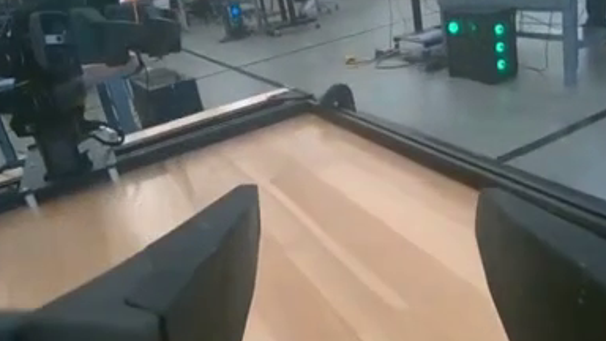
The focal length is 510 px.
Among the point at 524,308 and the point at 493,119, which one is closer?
the point at 524,308

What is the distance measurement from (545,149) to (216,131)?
2.318m

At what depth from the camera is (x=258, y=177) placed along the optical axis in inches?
24.79

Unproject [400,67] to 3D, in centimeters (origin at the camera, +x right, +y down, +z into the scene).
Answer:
(88.6, -94.1, 455.9)

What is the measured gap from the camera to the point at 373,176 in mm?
571

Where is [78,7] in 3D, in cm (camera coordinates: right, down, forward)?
(-26.0, -18.9, 58.6)

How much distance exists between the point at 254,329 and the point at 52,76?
1.449 ft

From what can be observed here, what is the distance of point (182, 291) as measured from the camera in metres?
0.069

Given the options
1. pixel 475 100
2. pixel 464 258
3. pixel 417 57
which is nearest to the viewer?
pixel 464 258

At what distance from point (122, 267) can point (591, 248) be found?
0.069 metres

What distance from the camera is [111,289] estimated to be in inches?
2.62

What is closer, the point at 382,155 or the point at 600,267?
the point at 600,267

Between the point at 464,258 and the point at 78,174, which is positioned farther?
the point at 78,174

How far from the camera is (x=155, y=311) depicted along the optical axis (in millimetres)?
62

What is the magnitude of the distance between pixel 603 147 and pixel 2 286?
2705mm

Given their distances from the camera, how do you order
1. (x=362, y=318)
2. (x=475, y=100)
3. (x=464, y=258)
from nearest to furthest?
(x=362, y=318)
(x=464, y=258)
(x=475, y=100)

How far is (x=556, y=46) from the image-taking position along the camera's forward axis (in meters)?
4.059

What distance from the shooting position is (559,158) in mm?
2501

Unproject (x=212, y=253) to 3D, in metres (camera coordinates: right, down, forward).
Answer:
(-0.014, 0.013, 0.079)

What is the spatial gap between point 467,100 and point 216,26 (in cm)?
291.0

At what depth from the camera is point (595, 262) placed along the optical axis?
72 mm

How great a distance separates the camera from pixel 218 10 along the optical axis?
5228 millimetres

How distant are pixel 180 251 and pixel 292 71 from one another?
4.729 meters
